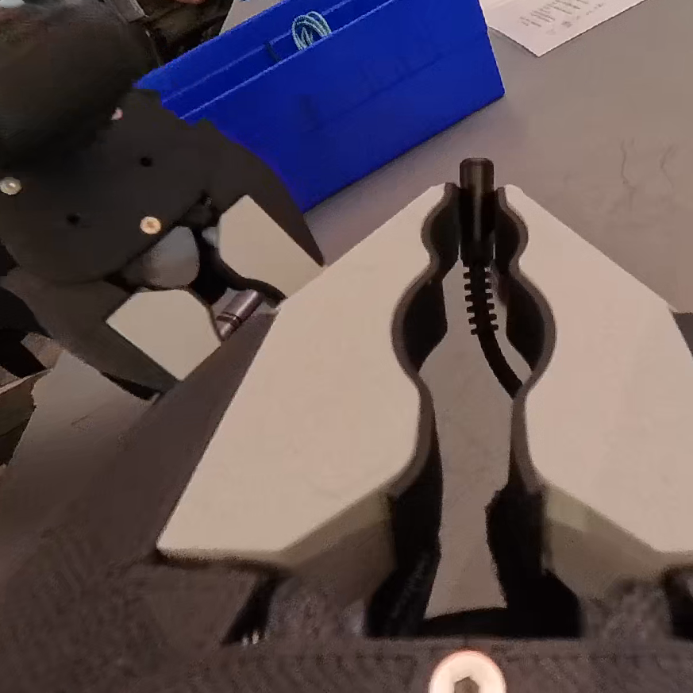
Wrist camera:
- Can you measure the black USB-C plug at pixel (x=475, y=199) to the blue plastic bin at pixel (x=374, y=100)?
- about 32.6 cm
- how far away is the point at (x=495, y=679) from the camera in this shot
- about 5.5 cm
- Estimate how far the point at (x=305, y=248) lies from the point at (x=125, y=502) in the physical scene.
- about 19.0 cm
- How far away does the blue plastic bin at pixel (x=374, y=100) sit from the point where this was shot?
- about 42.5 cm
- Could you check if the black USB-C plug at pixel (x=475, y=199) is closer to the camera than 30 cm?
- yes
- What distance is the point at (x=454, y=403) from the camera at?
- about 27.1 cm
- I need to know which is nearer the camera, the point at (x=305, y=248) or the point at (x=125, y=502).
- the point at (x=125, y=502)
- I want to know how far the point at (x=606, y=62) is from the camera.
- about 40.5 cm
